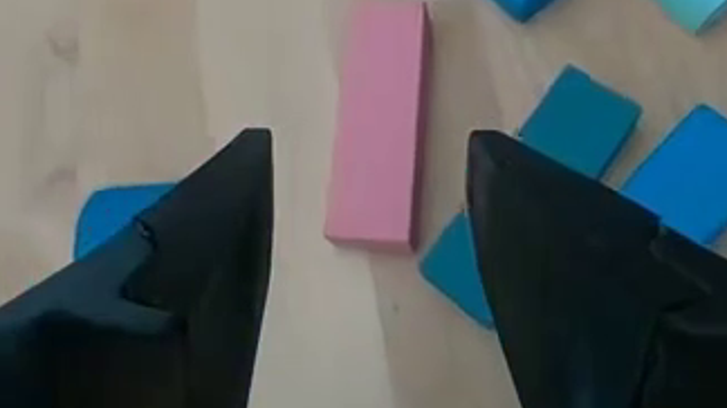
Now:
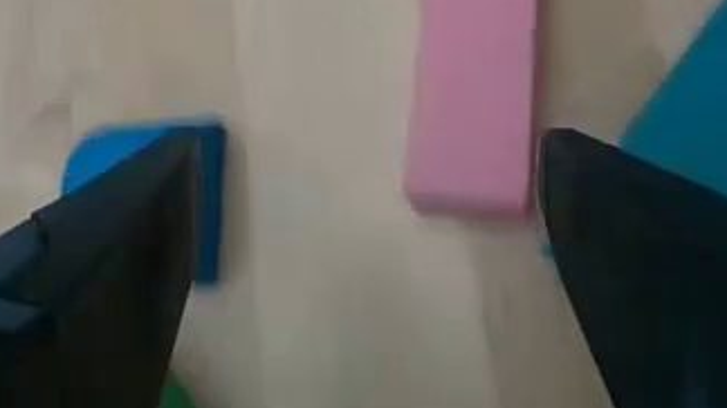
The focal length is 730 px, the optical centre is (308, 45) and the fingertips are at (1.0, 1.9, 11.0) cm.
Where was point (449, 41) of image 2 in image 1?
[358, 122]
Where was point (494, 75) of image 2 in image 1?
[389, 147]
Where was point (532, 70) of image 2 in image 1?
[416, 143]
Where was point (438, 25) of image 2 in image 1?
[351, 110]
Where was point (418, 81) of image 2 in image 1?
[336, 152]
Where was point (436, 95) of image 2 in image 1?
[349, 162]
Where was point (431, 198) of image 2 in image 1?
[345, 237]
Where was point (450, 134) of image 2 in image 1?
[358, 191]
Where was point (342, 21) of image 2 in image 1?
[283, 104]
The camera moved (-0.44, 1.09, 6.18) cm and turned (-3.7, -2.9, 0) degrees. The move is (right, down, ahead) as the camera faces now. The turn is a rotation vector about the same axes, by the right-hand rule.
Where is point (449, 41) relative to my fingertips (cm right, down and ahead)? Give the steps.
In image 1: (358, 122)
Lens distortion: small
With the camera's turn undone = (358, 122) rotated by (3.7, 2.9, 0) degrees = (395, 75)
Parallax in x = 395 - 449 = -54 px
Pixels from centre = 395 - 308 = 87 px
Depth = (focal length * move right - pixels from centre * move ahead) / parallax = (730 * (-0.44) - 87 * 6.18) / (-54) = (-321.2 - 537.66) / (-54) = -858.86 / (-54) = 15.9 cm
Right of the camera = (x - centre x) * depth / focal length = (449 - 308) * 15.9 / 730 = 3.1 cm
Down from the camera = (y - centre y) * depth / focal length = (41 - 45) * 15.9 / 730 = -0.1 cm
Offset = (right, down, depth) - fingertips = (3.1, -0.1, 15.9) - (1.0, 1.9, 11.0) = (2.1, -2.0, 4.9) cm
Between the fingers? no
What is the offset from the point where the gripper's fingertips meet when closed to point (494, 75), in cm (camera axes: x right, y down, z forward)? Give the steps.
In image 1: (389, 147)
Lens distortion: small
With the camera's turn undone = (389, 147) rotated by (3.7, 2.9, 0) degrees = (426, 100)
Parallax in x = 426 - 494 = -68 px
Pixels from centre = 426 - 308 = 118 px
Depth = (focal length * move right - pixels from centre * move ahead) / parallax = (730 * (-0.44) - 118 * 6.18) / (-68) = (-321.2 - 729.24) / (-68) = -1050.44 / (-68) = 15.4 cm
Right of the camera = (x - centre x) * depth / focal length = (494 - 308) * 15.4 / 730 = 3.9 cm
Down from the camera = (y - centre y) * depth / focal length = (75 - 45) * 15.4 / 730 = 0.6 cm
Offset = (right, down, depth) - fingertips = (3.9, 0.6, 15.4) - (1.0, 1.9, 11.0) = (2.9, -1.3, 4.4) cm
Between the fingers? no
